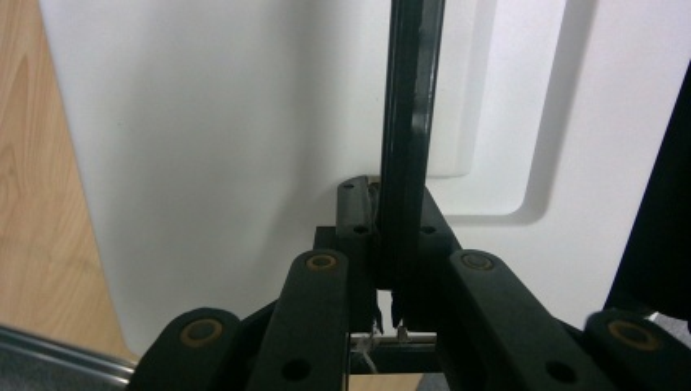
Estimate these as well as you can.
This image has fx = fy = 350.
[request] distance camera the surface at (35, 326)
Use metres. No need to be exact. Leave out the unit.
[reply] 0.33
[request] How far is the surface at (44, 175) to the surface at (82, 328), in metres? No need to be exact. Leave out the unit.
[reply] 0.15
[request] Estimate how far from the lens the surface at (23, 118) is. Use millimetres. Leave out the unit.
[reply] 281
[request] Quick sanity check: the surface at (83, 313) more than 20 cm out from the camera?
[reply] Yes
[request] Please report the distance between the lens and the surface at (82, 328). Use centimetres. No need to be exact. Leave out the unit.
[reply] 33
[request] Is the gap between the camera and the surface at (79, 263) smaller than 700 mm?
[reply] Yes
